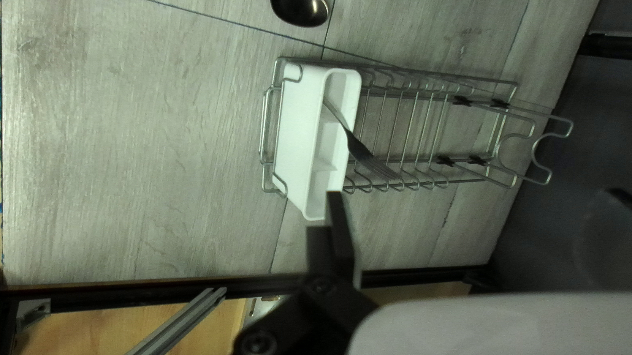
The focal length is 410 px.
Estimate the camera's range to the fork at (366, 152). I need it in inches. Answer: 15.9 in from the camera.
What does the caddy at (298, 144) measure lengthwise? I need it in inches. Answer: Roughly 5.9 in.
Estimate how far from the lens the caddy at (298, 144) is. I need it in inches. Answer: Depth: 16.9 in.
